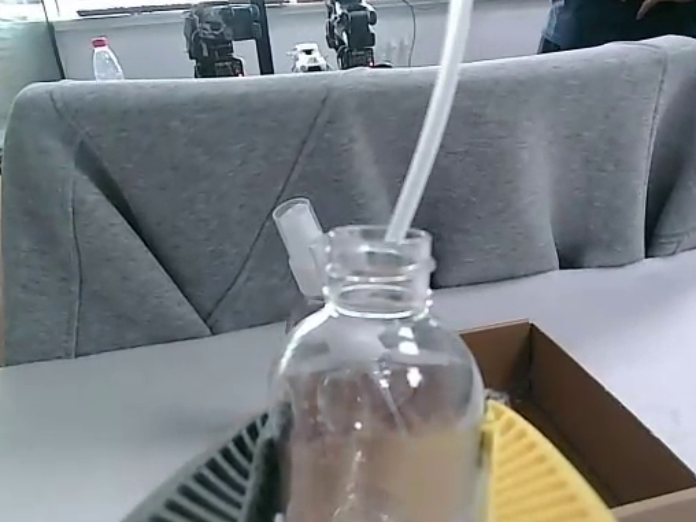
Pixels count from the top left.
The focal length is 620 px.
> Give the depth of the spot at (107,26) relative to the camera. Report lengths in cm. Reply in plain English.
The depth of the spot at (107,26) is 188.9 cm.
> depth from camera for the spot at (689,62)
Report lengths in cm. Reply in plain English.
In this image, the depth of the spot at (689,62) is roughly 40.6 cm.
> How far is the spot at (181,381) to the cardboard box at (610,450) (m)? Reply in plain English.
Going straight from the spot at (181,381) to the cardboard box at (610,450) covers 0.276 m.
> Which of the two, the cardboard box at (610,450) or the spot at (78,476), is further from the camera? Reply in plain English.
Of the cardboard box at (610,450) and the spot at (78,476), the more remote from the camera is the spot at (78,476).
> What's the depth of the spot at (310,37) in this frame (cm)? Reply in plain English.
In this image, the depth of the spot at (310,37) is roughly 157.6 cm.
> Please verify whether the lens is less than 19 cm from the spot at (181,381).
No
